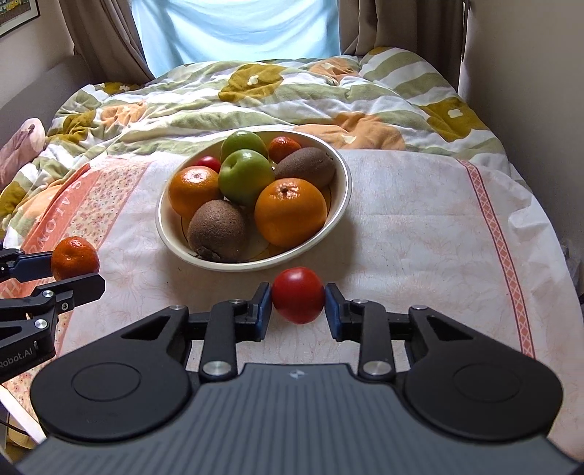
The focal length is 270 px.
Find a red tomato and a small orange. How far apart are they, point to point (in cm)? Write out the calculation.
Red tomato: at (296, 289), depth ≈ 13.3 cm
Small orange: at (291, 206), depth ≈ 21.4 cm
Offset across the image ≈ 4.7 cm
Depth offset = 21.4 − 13.3 = 8.1 cm
Total distance = √(offset across the image² + depth offset²) = √(4.7² + 8.1²) = 9.4 cm
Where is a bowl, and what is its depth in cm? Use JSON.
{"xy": [339, 198], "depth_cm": 25.1}
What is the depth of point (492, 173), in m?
0.278
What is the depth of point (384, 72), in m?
0.891
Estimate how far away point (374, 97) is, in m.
0.729
